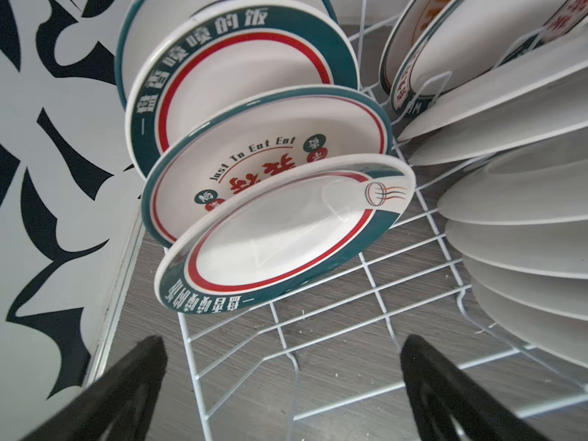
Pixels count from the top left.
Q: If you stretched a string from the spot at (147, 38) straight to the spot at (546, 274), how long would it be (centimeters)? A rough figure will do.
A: 28
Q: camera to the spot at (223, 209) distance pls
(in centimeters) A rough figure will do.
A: 12
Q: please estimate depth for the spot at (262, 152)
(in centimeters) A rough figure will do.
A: 17
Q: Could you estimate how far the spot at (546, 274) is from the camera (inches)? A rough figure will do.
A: 6
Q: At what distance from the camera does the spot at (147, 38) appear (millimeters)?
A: 159
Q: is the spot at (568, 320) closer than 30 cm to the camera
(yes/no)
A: yes
